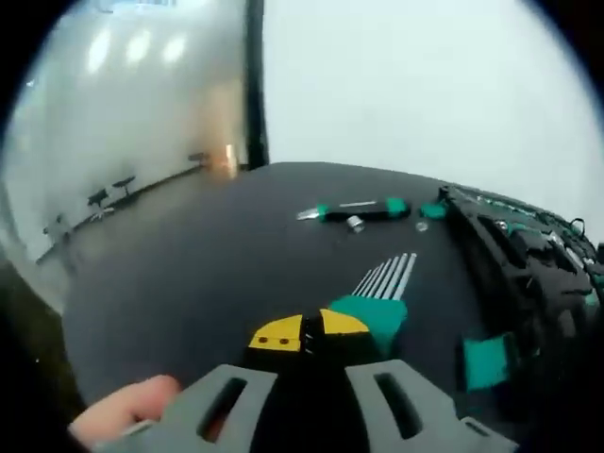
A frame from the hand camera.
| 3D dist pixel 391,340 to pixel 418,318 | 48mm |
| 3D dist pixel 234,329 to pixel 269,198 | 235mm |
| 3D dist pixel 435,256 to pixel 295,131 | 547mm |
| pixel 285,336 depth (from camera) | 78mm |
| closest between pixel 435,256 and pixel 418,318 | pixel 418,318 |
